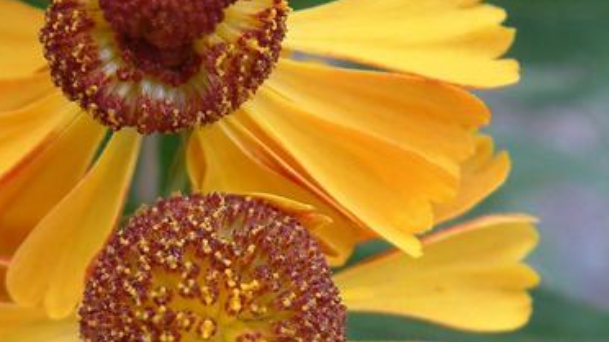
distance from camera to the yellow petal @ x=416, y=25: 16 cm.
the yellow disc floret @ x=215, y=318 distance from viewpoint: 15 cm.
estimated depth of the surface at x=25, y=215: 16 cm.
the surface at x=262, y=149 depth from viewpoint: 15 cm.
